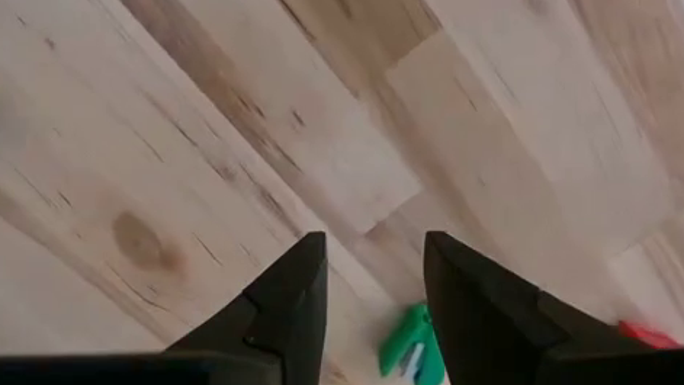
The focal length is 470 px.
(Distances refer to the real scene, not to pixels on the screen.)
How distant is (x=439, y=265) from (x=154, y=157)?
0.136 m

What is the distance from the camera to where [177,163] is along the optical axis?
18.8cm

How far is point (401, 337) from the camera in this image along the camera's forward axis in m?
0.217

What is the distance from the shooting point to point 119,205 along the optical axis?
0.631 feet

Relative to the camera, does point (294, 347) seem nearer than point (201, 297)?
Yes

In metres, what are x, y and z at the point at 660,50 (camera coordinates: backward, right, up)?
(-0.187, 0.127, 0.057)

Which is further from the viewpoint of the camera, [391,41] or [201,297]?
[201,297]

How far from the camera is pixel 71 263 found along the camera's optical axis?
0.200 meters

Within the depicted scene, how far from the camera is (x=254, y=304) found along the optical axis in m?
0.072

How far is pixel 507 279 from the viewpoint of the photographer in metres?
0.081

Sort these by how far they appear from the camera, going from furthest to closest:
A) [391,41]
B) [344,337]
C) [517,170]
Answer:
[344,337], [517,170], [391,41]

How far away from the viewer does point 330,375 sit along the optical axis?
23.1 centimetres

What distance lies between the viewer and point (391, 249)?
0.210 metres

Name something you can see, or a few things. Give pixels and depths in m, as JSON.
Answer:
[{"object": "green stapler", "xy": [411, 346], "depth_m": 0.215}]

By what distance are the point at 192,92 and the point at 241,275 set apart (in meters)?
0.082

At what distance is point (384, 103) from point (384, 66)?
0.015 m

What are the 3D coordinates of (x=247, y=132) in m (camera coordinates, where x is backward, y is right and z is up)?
(-0.186, -0.038, 0.024)

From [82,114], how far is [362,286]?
0.137 metres
